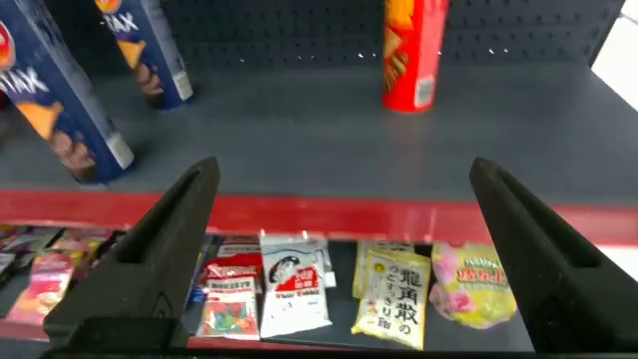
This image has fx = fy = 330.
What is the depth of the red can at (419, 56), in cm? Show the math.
Actual span ≈ 6.2 cm
Opposite edges: (384, 56), (439, 56)
Span in pixels = 439 - 384 = 55 px
Depth = focal length × actual span / span in pixels = 330 × 6.2 / 55 = 37.2 cm
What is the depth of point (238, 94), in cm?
49.5
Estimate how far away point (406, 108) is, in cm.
41.4
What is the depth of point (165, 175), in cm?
36.4
